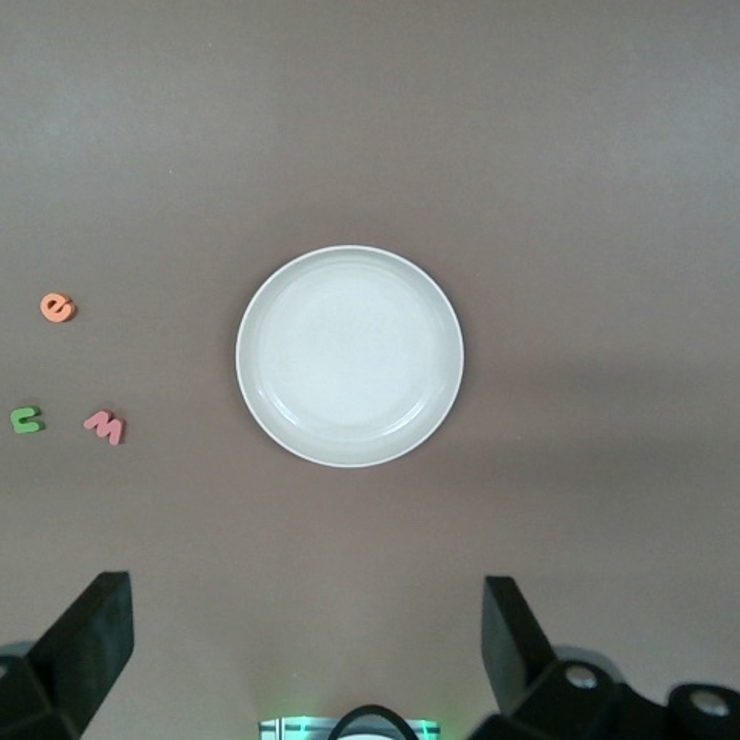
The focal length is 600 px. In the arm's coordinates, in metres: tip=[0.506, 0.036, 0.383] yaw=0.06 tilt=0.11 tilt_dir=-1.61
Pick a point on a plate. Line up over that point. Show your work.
Plate: at (350, 350)
Where the gripper would land: (340, 344)
Gap right in the image ≈ 0.010 m
Gap up in the image ≈ -0.007 m
Image right, in the arm's axes = (cos(yaw), sin(yaw)) = (cos(0.06), sin(0.06)) = (0.998, 0.060)
Image up, in the arm's axes = (-sin(yaw), cos(yaw)) = (-0.060, 0.998)
Move = gap right * image right + gap up * image up = 0.010 * (0.998, 0.060) + (-0.007) * (-0.060, 0.998) = (0.010, -0.006) m
New position = tip + move = (0.506, 0.036) + (0.010, -0.006) = (0.516, 0.030) m
Distance to move = sqrt(0.010^2 + (-0.006)^2) = 0.012 m
Lined up before the move (within 0.02 m)? 0.012 < 0.02, so yes
